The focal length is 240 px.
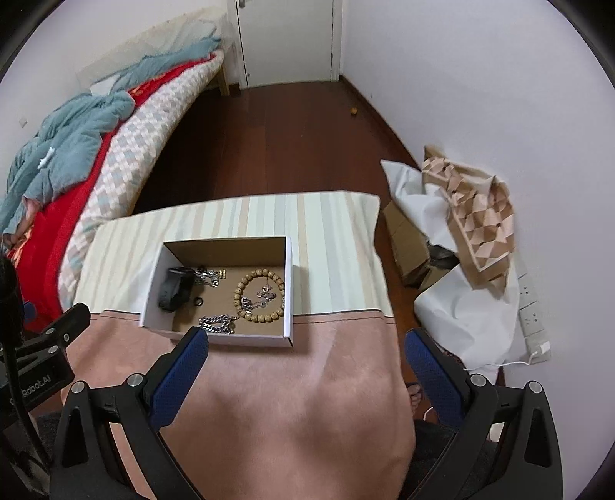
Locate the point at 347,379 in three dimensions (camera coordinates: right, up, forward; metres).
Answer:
(0.051, -0.145, 0.264)

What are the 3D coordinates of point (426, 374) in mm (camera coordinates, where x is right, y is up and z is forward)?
(52, -48, 83)

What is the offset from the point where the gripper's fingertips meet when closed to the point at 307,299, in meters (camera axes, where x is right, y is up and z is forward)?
(0.001, -0.015, 0.187)

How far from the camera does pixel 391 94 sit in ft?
3.438

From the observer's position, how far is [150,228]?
1.250 feet

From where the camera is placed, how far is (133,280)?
12.61 inches

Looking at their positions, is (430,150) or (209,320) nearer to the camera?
(209,320)

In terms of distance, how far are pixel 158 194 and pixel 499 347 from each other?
5.161ft

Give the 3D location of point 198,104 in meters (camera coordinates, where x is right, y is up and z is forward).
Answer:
(-0.967, 1.414, 1.624)

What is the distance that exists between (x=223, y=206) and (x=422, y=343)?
1.278ft

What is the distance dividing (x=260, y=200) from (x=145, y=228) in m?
0.238

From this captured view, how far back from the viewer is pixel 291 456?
21.5 cm

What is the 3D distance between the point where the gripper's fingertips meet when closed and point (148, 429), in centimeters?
9.8

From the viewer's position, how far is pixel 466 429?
4.4cm

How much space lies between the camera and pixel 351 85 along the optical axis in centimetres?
157.7

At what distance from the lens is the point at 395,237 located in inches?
30.25

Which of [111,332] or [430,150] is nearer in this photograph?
[111,332]

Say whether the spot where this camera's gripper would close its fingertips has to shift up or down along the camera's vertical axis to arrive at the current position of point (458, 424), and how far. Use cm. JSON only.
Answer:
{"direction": "down", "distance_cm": 2.0}

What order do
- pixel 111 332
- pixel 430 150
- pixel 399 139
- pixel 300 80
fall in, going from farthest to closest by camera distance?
pixel 300 80
pixel 399 139
pixel 430 150
pixel 111 332

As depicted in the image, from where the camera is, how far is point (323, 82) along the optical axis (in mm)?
1755

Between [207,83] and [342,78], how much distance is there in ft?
4.336

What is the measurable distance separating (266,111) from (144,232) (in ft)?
4.831

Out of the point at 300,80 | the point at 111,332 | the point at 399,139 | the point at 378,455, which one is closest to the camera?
the point at 378,455

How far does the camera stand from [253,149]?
119.5cm

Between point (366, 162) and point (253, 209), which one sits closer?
point (253, 209)

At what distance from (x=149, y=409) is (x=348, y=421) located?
0.254 metres

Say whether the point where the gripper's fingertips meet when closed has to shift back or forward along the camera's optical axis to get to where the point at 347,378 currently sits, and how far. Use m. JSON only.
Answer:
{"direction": "forward", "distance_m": 0.135}
